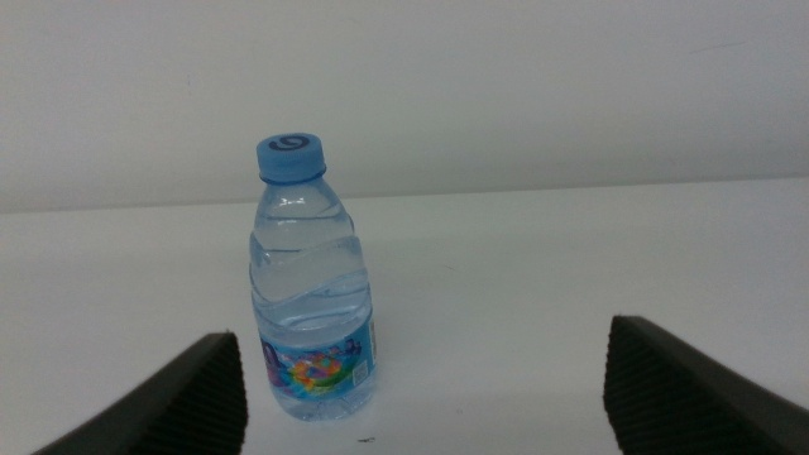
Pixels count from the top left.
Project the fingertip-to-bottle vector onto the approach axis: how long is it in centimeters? Around 16.0 centimeters.
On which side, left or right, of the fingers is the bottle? Left.
